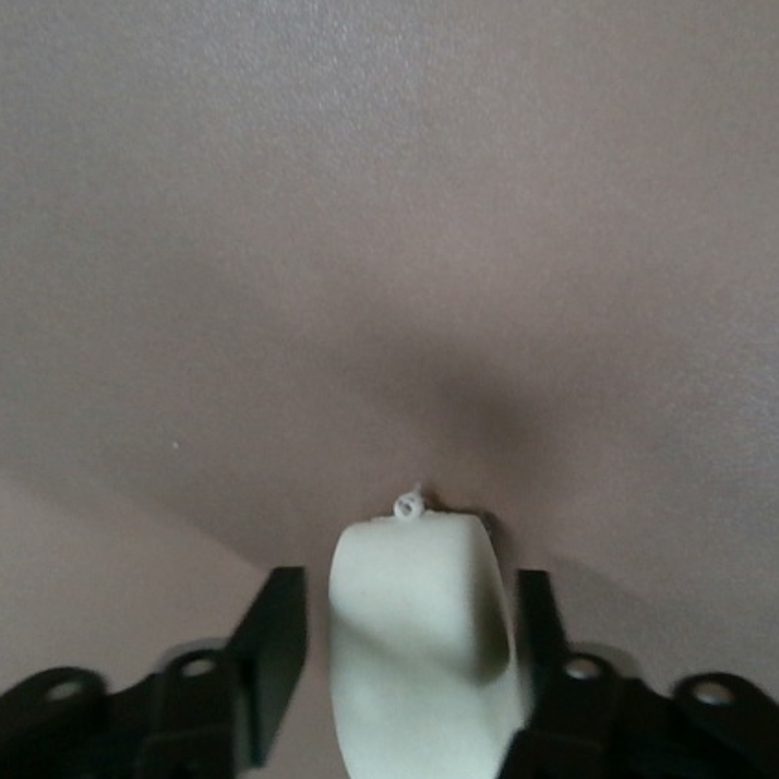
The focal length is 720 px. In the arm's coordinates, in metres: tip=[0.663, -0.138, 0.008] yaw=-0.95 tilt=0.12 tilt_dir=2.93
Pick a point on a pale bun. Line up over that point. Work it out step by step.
Pale bun: pixel (416, 650)
Spot straight below the gripper: (407, 634)
Gap right in the picture ≈ 0.005 m
Gap up in the picture ≈ 0.007 m, ignoring height (the point only appears below the landing spot because of the viewpoint)
Picture right, in the arm's axes = (cos(yaw), sin(yaw)) = (cos(-0.95), sin(-0.95)) = (0.582, -0.813)
Picture up, in the arm's axes = (-sin(yaw), cos(yaw)) = (0.813, 0.582)
Move = gap right × picture right + gap up × picture up = 0.005 × (0.582, -0.813) + 0.007 × (0.813, 0.582) = (0.009, 0.000) m
Goal = tip + move = (0.663, -0.138) + (0.009, 0.000) = (0.672, -0.138) m
Distance to move = √(0.009² + 0.000²) = 0.009 m
Lined up to begin with (within 0.02 m)? 0.009 < 0.02, so yes
